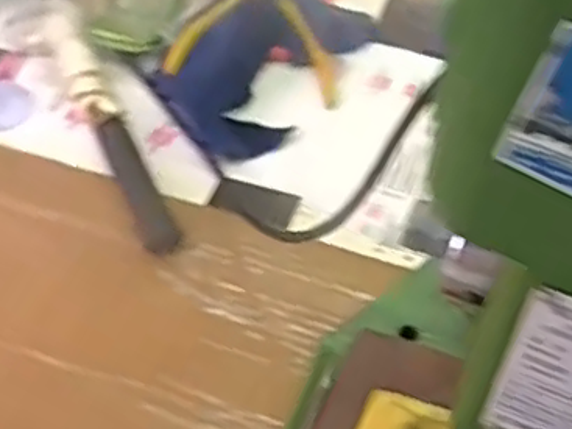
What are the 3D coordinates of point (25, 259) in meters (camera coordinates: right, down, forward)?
(-0.154, 0.027, 0.534)

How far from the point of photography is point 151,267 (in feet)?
1.727

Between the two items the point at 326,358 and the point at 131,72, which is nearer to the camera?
the point at 326,358

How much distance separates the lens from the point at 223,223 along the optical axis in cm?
54.9

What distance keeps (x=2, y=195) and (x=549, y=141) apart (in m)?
0.468

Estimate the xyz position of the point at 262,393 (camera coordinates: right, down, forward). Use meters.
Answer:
(-0.013, 0.098, 0.480)

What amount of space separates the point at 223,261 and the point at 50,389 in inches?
4.80

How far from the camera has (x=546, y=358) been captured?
211 millimetres

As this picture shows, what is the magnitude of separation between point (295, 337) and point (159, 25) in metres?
0.263

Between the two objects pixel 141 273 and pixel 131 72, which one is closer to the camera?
pixel 141 273

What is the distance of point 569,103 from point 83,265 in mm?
422

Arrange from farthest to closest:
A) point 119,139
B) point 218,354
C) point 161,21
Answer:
point 161,21 > point 119,139 > point 218,354

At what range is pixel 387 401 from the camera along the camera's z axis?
390 millimetres

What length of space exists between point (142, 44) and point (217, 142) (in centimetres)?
8.7

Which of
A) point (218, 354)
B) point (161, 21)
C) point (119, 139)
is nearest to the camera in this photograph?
point (218, 354)

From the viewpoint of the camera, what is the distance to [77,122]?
1.968ft

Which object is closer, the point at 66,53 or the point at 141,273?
the point at 141,273

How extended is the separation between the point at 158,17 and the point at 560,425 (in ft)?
1.601

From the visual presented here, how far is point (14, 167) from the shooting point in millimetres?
573

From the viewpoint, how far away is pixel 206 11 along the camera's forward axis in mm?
639

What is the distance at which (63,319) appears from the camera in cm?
50.9

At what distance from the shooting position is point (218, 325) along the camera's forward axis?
1.660 ft

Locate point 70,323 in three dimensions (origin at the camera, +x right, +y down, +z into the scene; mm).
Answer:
(-121, 62, 507)
